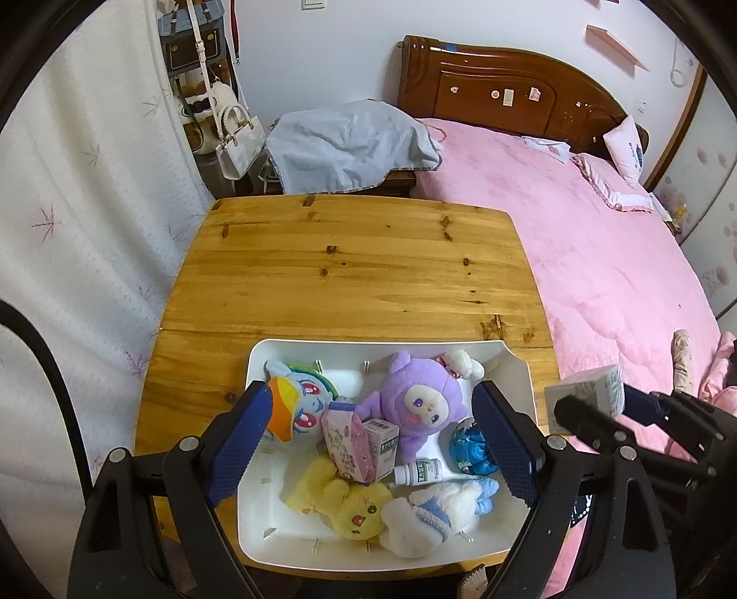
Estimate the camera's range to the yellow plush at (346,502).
Depth: 237 millimeters.

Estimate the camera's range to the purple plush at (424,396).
Depth: 280 millimeters.

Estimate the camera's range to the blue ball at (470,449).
Depth: 281 millimeters.

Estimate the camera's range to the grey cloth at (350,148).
Depth: 792 millimeters.

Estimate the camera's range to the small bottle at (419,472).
Depth: 273 millimeters.

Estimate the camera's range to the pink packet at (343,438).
Depth: 247 millimeters.

